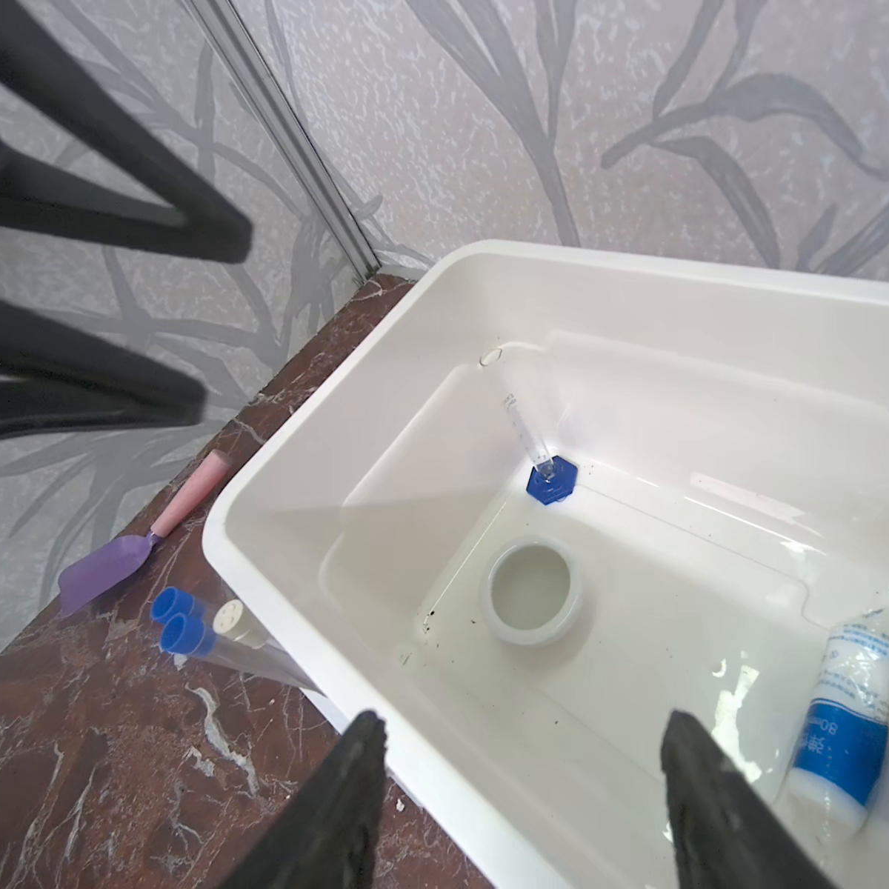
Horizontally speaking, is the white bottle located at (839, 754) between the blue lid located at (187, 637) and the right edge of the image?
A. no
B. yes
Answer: B.
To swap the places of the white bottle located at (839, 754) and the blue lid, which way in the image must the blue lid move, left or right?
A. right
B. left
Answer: A.
